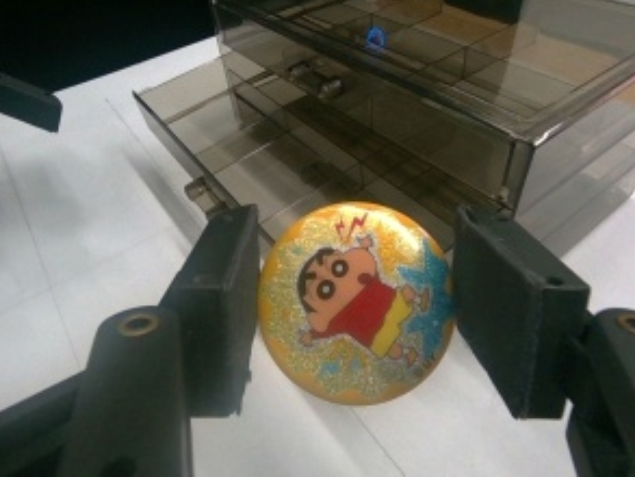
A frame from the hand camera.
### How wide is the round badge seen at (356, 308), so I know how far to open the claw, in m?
0.036 m wide.

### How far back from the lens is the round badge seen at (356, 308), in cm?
That's 8.4 cm.

